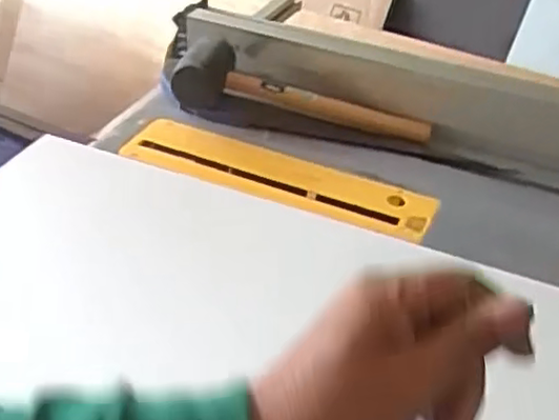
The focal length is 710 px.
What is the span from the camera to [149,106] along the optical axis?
913 millimetres

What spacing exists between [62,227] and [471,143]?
0.479 m

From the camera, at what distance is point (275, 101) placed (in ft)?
2.913

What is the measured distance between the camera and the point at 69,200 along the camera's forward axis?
77.4 cm

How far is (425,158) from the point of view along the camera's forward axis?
84.7 centimetres

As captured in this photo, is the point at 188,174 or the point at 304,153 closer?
the point at 188,174

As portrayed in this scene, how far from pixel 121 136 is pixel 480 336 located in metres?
0.661

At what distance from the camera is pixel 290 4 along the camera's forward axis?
1.307 metres

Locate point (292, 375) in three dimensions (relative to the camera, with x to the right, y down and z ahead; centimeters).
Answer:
(0.6, 7.0, 29.8)

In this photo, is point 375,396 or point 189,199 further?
point 189,199

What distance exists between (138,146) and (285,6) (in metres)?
0.567

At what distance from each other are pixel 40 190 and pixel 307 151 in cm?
31.1

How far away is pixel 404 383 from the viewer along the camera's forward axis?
0.283m

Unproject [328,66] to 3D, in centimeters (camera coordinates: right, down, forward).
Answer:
(6.0, -17.7, 90.2)

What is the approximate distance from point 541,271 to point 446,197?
0.460 feet

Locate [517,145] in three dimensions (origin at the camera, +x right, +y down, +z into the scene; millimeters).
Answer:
(273, -73, 833)

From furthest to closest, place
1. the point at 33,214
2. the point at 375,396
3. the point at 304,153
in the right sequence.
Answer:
the point at 304,153
the point at 33,214
the point at 375,396

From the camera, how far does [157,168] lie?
0.774 meters

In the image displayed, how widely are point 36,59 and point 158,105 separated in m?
1.837

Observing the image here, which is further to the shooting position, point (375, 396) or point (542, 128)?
point (542, 128)

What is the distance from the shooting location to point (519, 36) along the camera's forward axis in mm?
2020

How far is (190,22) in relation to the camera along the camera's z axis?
37.50 inches

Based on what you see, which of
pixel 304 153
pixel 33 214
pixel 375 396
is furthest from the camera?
pixel 304 153
